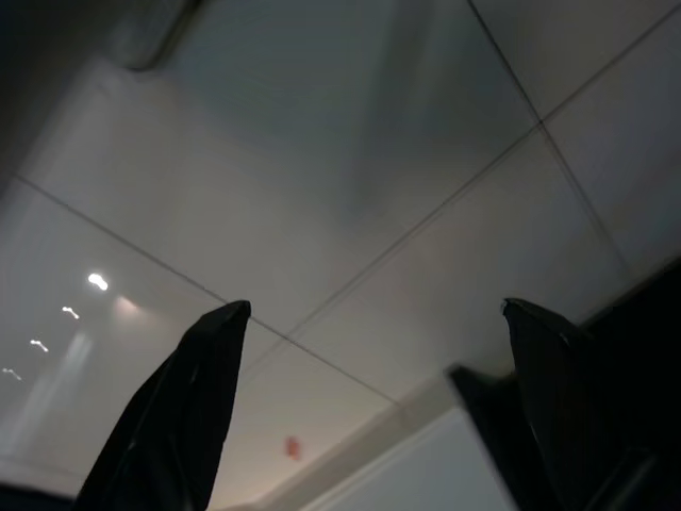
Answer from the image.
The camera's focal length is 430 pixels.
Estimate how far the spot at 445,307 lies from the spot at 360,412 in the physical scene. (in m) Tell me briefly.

That's roughly 0.29 m.

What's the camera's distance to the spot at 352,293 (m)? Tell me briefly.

Depth: 0.75 m.

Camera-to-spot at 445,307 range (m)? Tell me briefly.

Approximately 0.81 m.

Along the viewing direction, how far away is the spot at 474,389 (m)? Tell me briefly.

0.91 m or so.

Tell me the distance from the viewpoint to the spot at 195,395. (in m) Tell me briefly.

Roughly 0.08 m from the viewpoint.

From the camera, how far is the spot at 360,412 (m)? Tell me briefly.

I'd estimate 0.90 m.

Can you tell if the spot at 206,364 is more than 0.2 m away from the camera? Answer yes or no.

No

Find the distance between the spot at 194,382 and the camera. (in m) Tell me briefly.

Its depth is about 0.08 m.

